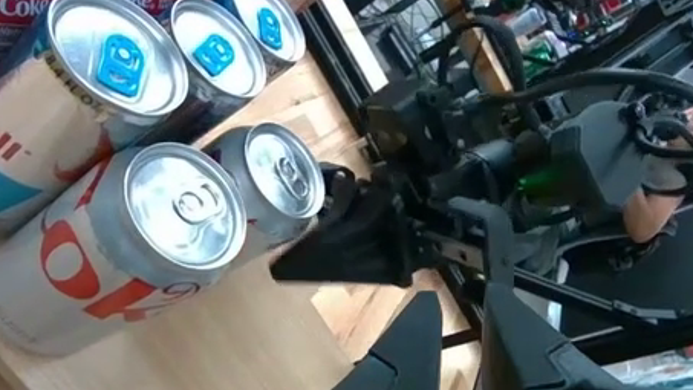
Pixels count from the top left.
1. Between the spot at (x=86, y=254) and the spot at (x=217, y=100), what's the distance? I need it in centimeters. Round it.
9 cm
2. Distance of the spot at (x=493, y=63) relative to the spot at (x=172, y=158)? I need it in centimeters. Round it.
156 cm
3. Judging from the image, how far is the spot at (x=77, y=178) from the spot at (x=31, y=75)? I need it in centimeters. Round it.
5 cm
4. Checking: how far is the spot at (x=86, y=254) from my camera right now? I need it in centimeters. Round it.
19 cm
